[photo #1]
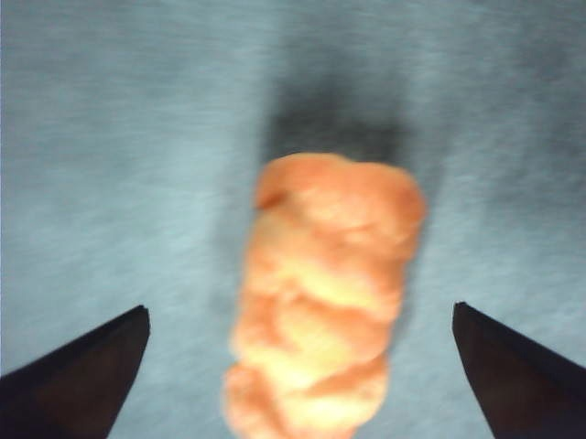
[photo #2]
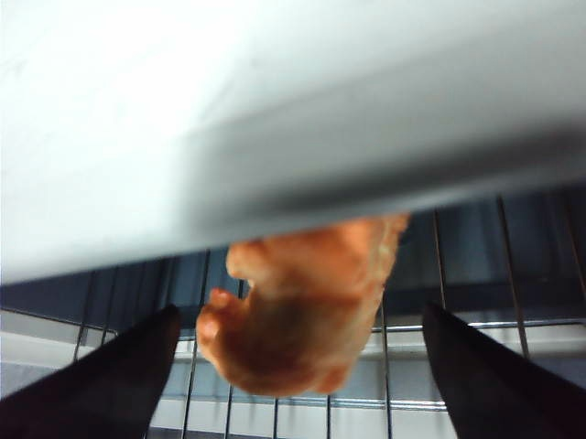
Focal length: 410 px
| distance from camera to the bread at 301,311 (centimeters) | 13.0 |
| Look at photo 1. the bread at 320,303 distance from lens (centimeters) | 12.9 |
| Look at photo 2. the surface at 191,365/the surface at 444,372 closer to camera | surface at 444,372 |
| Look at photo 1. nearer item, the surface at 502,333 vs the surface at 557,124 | surface at 502,333 |
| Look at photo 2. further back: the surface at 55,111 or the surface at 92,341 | surface at 92,341 |
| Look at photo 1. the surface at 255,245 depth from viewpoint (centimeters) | 13.8 |
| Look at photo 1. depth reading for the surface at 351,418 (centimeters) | 13.5 |
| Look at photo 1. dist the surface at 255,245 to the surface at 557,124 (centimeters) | 11.6 |
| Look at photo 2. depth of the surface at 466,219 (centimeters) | 21.7 |
